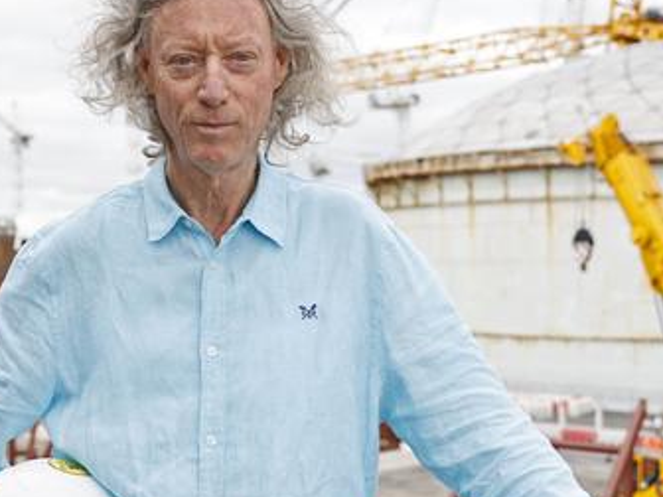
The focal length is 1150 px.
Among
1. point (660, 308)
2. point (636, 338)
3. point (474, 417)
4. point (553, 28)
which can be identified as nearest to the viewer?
point (474, 417)

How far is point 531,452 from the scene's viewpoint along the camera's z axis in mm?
1545

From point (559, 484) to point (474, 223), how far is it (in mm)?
22442

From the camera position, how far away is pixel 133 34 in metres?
1.73

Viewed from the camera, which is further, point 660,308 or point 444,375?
point 660,308

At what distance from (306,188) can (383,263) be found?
0.18m

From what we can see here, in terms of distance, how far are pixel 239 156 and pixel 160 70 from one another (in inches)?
6.5

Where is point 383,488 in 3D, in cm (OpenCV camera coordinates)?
(77, 355, 1692)

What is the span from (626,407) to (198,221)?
20.6 metres

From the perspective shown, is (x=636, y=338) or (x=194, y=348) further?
(x=636, y=338)

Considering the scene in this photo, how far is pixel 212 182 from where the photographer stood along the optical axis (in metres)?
1.68

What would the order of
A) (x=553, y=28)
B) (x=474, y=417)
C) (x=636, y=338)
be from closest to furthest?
(x=474, y=417) → (x=636, y=338) → (x=553, y=28)

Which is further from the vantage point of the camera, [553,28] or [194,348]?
[553,28]

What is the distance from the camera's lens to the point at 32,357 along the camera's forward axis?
5.59 feet

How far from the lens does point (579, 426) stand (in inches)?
777

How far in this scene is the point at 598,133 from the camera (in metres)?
12.9

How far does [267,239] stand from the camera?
1669mm

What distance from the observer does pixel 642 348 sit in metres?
21.6

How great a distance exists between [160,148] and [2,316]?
364mm

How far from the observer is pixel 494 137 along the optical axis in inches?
977

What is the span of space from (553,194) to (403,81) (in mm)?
24379

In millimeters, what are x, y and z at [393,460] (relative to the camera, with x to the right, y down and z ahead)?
(1031, 3519, 18982)

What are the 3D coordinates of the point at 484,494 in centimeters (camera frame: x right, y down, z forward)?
(21, 34, 158)
